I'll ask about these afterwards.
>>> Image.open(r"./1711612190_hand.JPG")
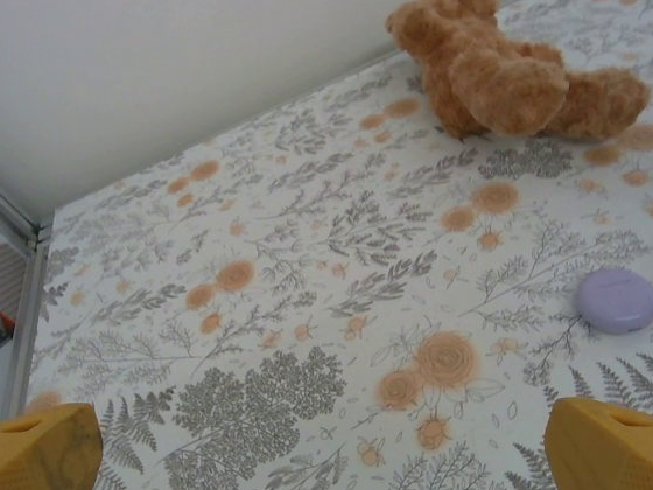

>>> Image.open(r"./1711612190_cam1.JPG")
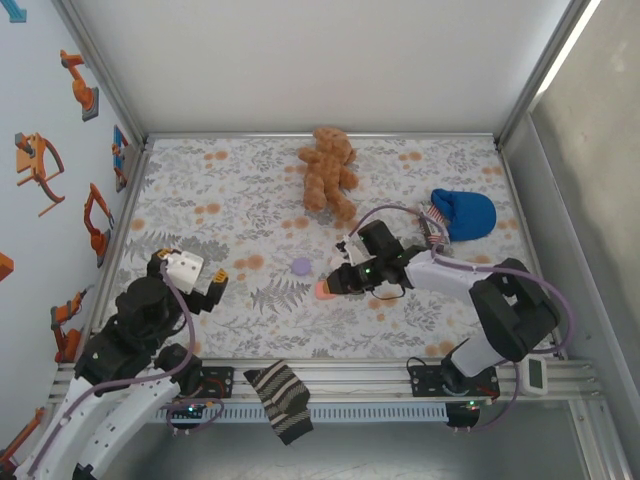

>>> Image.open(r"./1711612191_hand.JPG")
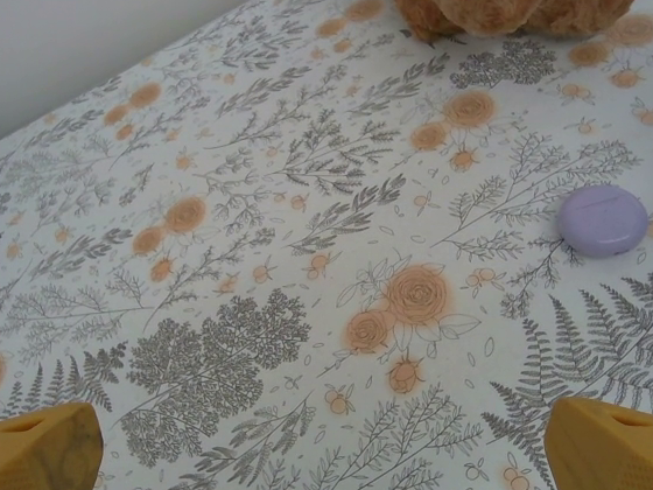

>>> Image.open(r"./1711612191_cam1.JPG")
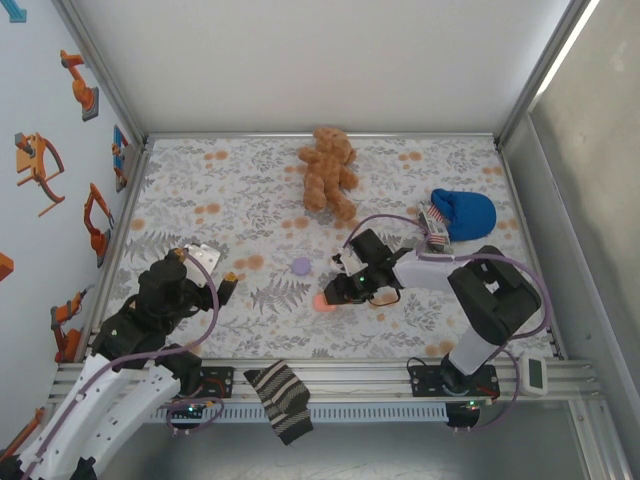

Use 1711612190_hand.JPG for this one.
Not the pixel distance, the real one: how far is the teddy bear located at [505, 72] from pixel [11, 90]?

Roughly 23.5 inches in a straight line.

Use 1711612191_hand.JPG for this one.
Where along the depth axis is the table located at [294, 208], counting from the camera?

Estimated at 15.1 inches.

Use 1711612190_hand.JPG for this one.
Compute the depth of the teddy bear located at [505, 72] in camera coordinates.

About 15.2 inches.

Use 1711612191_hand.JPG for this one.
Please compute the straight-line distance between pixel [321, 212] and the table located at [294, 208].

The distance is about 1.0 inches.

